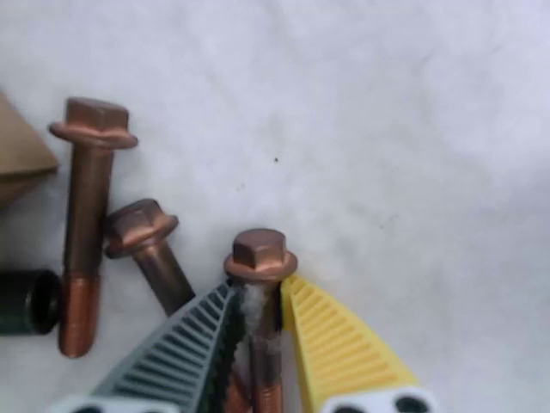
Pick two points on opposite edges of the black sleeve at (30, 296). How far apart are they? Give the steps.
Physical size: about 1.8 cm
Edges: (30, 270), (30, 334)
Size in the image = 334 - 270 = 64 px
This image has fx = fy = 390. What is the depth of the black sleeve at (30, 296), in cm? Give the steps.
Depth = focal length * physical size / size in the image = 390 * 1.8 / 64 = 11.0 cm
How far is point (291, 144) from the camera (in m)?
0.12
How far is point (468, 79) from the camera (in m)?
0.12
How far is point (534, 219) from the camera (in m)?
0.13
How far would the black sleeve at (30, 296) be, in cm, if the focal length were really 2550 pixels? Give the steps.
Depth = focal length * physical size / size in the image = 2550 * 1.8 / 64 = 71.7 cm
